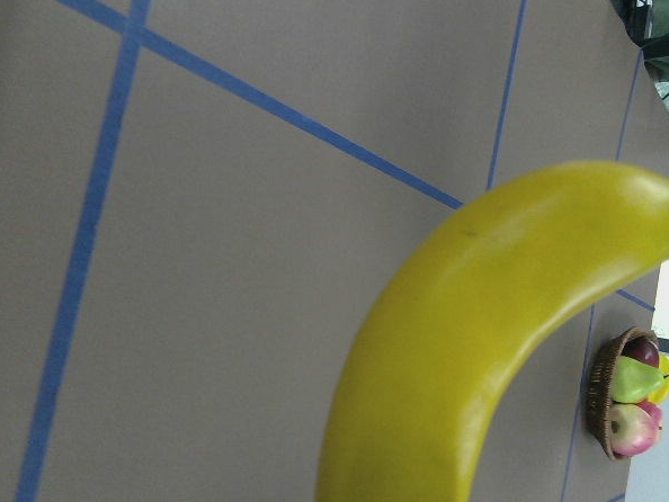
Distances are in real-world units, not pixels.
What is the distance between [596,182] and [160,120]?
0.774 feet

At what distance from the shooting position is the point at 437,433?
108 mm

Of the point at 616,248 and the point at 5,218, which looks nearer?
the point at 616,248

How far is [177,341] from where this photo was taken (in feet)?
1.019

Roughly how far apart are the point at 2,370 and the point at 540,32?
62.8 centimetres

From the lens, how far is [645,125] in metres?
0.957

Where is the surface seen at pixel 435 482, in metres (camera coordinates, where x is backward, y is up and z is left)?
(-0.107, -0.048, -0.021)

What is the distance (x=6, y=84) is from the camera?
0.773 ft

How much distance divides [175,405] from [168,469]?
0.128ft

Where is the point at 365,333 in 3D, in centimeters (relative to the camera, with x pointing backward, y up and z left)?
(-12.1, -1.9, -0.7)

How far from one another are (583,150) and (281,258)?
0.573 meters

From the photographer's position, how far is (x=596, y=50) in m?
0.745

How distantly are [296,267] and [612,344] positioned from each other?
28.73 inches

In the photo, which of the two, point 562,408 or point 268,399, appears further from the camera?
point 562,408

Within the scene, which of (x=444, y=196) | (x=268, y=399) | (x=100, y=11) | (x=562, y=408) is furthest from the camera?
(x=562, y=408)

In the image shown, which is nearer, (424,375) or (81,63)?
(424,375)

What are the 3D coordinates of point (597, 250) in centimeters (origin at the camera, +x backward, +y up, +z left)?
(-11.9, 0.0, -6.0)

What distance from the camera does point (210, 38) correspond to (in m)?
0.307

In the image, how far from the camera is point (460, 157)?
51.4 centimetres

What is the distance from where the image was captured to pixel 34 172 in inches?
9.75

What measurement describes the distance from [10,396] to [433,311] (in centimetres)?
22.9

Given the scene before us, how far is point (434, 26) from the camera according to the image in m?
0.462

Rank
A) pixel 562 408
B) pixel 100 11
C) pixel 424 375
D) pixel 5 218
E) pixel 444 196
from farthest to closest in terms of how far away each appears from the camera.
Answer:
pixel 562 408, pixel 444 196, pixel 100 11, pixel 5 218, pixel 424 375
